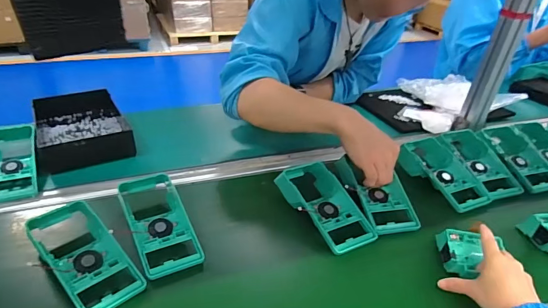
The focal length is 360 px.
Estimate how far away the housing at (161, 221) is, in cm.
52.7
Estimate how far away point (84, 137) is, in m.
0.715
